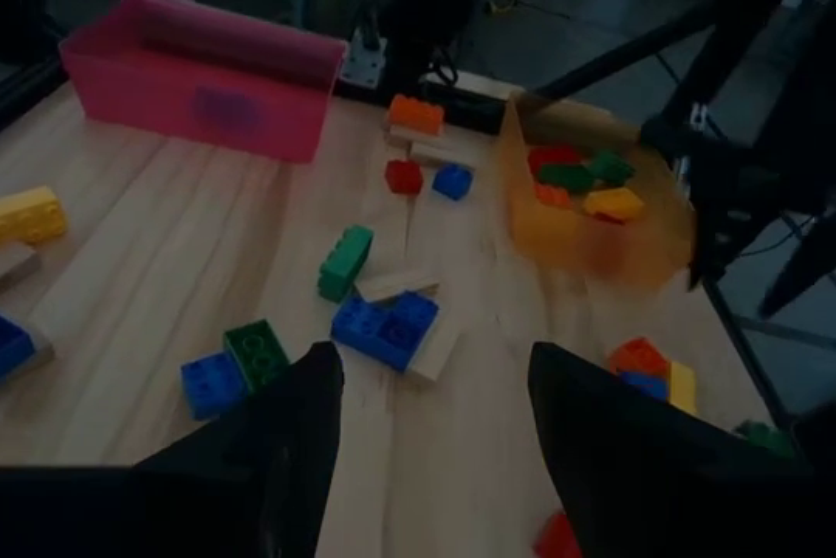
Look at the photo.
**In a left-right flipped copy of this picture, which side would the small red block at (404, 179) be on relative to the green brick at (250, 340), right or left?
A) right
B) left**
B)

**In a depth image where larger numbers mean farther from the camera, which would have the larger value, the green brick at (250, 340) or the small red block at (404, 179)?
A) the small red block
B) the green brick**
A)

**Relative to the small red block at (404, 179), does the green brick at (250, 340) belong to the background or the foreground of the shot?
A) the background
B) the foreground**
B)

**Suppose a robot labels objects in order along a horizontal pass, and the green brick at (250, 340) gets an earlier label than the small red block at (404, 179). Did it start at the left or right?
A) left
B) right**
A)

